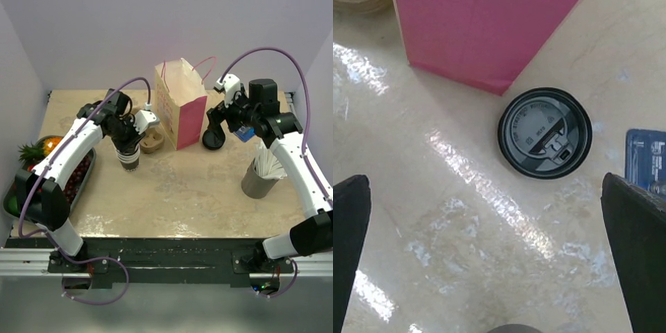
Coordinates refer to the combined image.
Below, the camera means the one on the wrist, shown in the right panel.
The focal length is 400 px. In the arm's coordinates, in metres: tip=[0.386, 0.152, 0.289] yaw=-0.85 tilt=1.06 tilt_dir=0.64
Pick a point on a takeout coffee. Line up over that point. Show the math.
Takeout coffee: pixel (545, 133)
Going straight down, the gripper lands at: (452, 197)
Gap right in the image ≈ 0.094 m
Gap up in the image ≈ 0.066 m
Image right, in the arm's axes = (cos(yaw), sin(yaw)) = (cos(-0.85), sin(-0.85)) = (0.660, -0.751)
Image up, in the arm's axes = (-sin(yaw), cos(yaw)) = (0.751, 0.660)
Move = gap right × image right + gap up × image up = 0.094 × (0.660, -0.751) + 0.066 × (0.751, 0.660) = (0.112, -0.027) m
Goal = tip + move = (0.386, 0.152) + (0.112, -0.027) = (0.498, 0.125) m
Distance to move = √(0.112² + (-0.027)²) = 0.115 m
Already lined up (within 0.02 m)? 0.115 ≥ 0.02, so no
